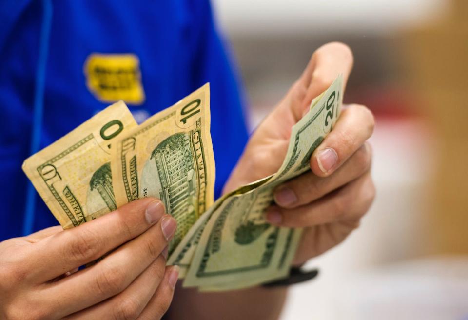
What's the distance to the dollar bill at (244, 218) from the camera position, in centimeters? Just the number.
46

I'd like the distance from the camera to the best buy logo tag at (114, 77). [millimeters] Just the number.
546

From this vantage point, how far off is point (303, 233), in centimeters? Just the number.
50

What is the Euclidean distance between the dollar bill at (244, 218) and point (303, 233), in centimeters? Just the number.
5

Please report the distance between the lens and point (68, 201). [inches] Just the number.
15

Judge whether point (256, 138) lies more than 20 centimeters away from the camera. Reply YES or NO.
YES

